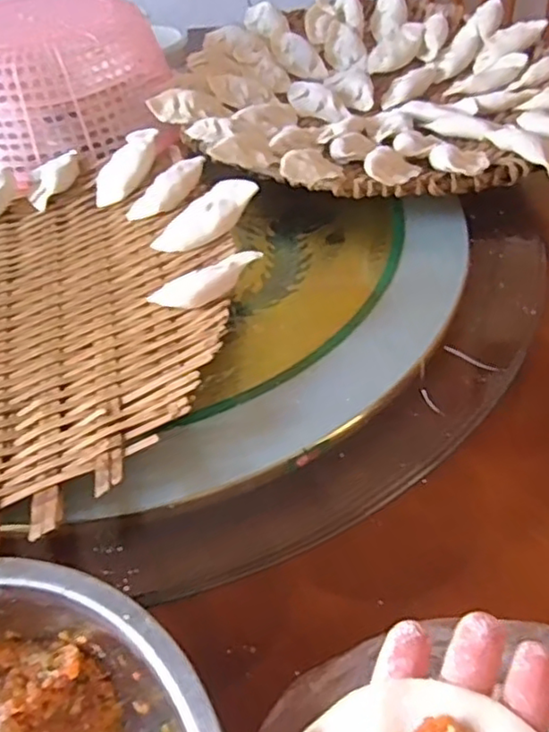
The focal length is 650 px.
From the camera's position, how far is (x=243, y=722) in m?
0.322

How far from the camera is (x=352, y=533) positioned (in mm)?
368

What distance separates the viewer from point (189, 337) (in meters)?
0.406

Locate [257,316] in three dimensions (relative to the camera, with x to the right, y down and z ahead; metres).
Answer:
(-0.011, -0.035, 0.459)

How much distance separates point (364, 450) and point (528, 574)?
0.111 meters

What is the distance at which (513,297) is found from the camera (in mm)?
440

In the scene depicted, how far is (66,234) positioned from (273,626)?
0.344 metres

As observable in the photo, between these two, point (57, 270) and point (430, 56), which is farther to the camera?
point (430, 56)

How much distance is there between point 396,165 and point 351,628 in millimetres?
341

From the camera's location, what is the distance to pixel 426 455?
369 mm

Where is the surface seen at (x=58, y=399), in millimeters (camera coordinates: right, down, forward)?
(-130, 20, 396)

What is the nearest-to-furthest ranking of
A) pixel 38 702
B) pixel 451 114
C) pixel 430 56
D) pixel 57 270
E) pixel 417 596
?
pixel 38 702
pixel 417 596
pixel 57 270
pixel 451 114
pixel 430 56

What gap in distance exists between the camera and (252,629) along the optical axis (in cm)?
34.1

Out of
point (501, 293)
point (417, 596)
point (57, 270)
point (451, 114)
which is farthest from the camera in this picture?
point (451, 114)

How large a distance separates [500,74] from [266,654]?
1.860 ft

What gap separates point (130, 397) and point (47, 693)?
0.506ft

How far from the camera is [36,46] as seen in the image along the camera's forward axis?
0.570 m

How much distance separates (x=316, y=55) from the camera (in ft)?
2.321

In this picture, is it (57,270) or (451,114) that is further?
(451,114)

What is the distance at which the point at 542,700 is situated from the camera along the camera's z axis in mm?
176

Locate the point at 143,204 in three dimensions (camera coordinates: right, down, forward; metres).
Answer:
(-0.102, -0.126, 0.510)

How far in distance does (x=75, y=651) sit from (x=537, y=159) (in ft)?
1.511

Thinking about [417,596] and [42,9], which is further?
[42,9]
